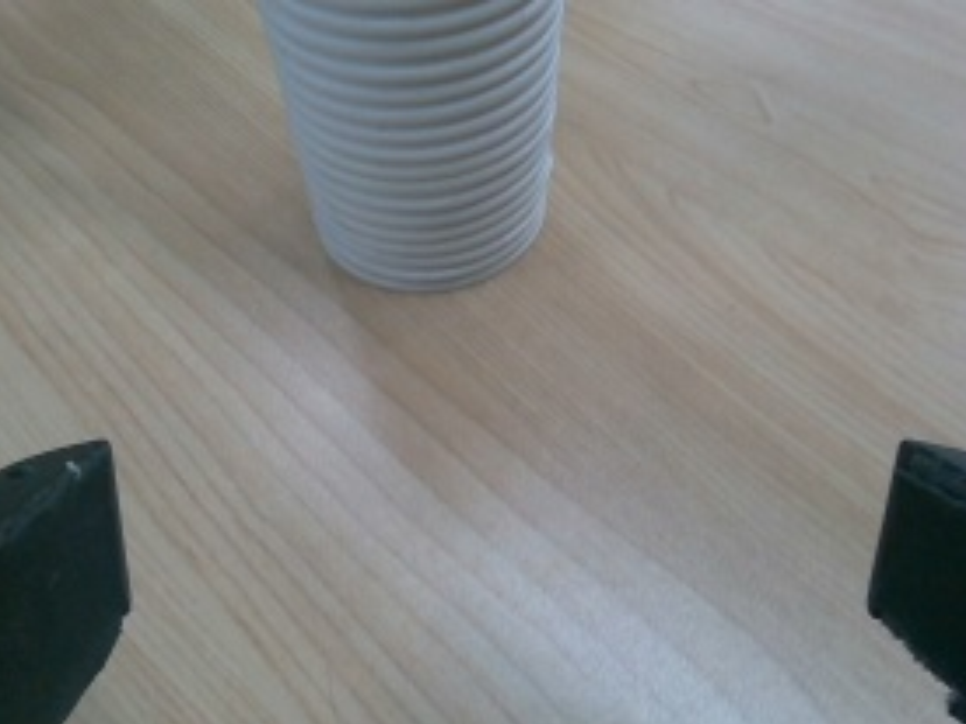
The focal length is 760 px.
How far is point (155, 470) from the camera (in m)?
0.196
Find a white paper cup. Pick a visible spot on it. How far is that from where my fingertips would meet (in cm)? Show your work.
Where the fingertips would meet: pixel (489, 463), depth ≈ 11.2 cm
White paper cup: pixel (418, 78), depth ≈ 16.2 cm
Forward = object depth - fingertip depth = 16.2 - 11.2 = 5.0 cm
Right of the fingertips ≈ -1.1 cm
Down from the fingertips ≈ -7.9 cm
Distance = √(forward² + right² + down²) = √(5.0² + (-1.1)² + (-7.9)²) = 9.4 cm
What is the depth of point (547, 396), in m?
0.200
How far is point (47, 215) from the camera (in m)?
0.251
